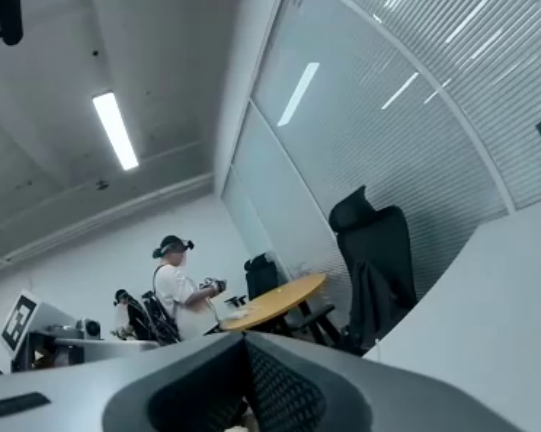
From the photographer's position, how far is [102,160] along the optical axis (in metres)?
3.120

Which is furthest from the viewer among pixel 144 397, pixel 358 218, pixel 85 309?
pixel 85 309

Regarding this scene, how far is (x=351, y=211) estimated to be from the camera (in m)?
1.151

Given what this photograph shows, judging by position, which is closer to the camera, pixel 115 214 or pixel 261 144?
pixel 261 144

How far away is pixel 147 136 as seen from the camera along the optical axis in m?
3.185

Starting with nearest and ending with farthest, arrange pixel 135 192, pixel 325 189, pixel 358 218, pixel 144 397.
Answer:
1. pixel 144 397
2. pixel 358 218
3. pixel 325 189
4. pixel 135 192

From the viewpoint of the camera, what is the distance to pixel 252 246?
3.538m

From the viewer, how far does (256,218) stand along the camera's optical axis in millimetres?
2919

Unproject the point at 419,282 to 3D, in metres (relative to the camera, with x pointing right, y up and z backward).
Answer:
(0.876, -0.378, -1.130)

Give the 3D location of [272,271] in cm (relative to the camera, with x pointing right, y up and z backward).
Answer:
(3.5, -77.2, -300.1)

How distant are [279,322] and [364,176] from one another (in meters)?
1.616

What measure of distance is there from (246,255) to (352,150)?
3.052 meters

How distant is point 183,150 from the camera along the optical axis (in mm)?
3463

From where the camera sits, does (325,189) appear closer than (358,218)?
No

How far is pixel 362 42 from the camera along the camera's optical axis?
0.898 meters

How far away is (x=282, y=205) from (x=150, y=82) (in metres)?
2.402

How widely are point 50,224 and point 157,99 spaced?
3.074 meters

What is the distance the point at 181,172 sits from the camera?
401.5 cm

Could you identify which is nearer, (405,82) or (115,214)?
(405,82)

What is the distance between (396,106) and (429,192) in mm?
433

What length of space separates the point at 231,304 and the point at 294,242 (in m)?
2.043

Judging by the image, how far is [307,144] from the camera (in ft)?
5.145

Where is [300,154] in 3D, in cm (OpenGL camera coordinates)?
(23.5, 47.7, -168.7)
